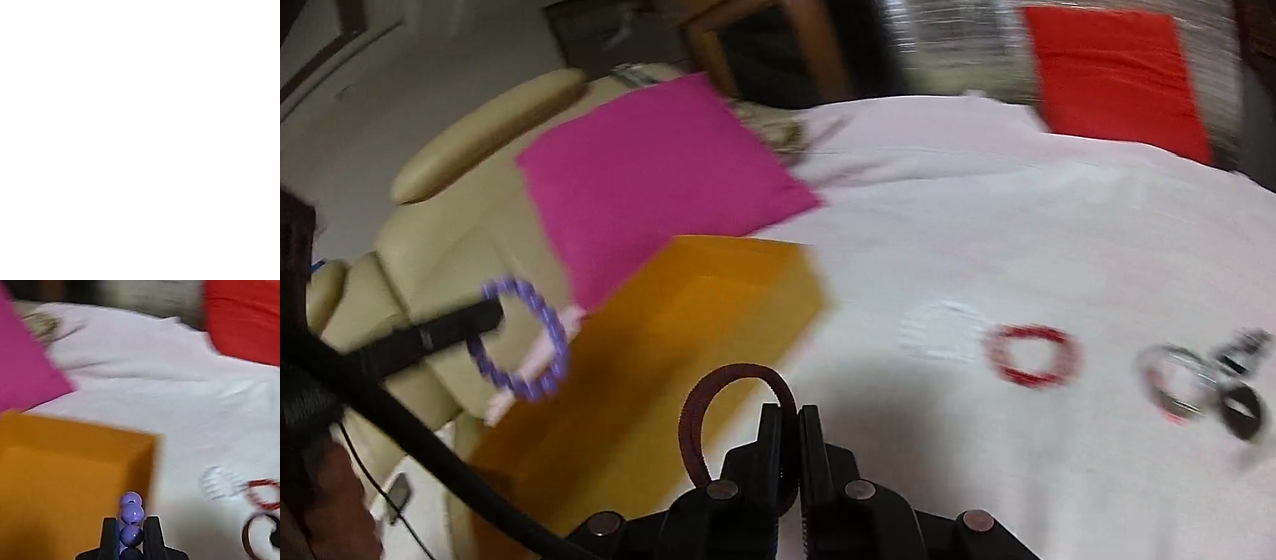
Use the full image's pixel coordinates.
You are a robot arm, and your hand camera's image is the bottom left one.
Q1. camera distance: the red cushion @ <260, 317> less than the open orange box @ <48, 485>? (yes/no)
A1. no

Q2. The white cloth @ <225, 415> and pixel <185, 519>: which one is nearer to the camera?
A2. That would be pixel <185, 519>.

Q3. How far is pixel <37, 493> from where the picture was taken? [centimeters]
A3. I'd say 33.7 cm.

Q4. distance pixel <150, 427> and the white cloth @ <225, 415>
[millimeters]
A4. The distance is about 156 mm.

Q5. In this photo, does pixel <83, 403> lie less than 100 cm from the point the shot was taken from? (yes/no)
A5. yes

